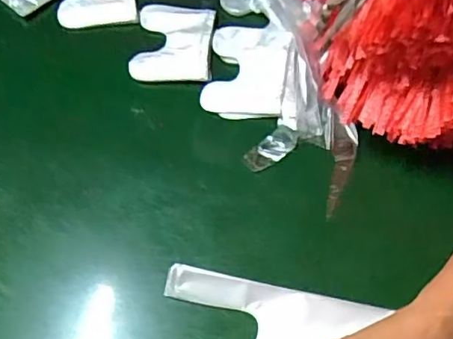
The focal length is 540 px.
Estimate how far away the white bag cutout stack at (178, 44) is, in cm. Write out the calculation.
Endpoints: (128, 63), (209, 63)
True span ≈ 10.4 cm
Apparent span = 209 - 128 = 81 px
Distance from the camera = focal length · true span / apparent span = 540 · 10.4 / 81 = 69.3 cm
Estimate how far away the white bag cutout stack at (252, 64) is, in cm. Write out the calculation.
Endpoints: (243, 26), (243, 120)
True span ≈ 11.7 cm
Apparent span = 120 - 26 = 94 px
Distance from the camera = focal length · true span / apparent span = 540 · 11.7 / 94 = 67.2 cm
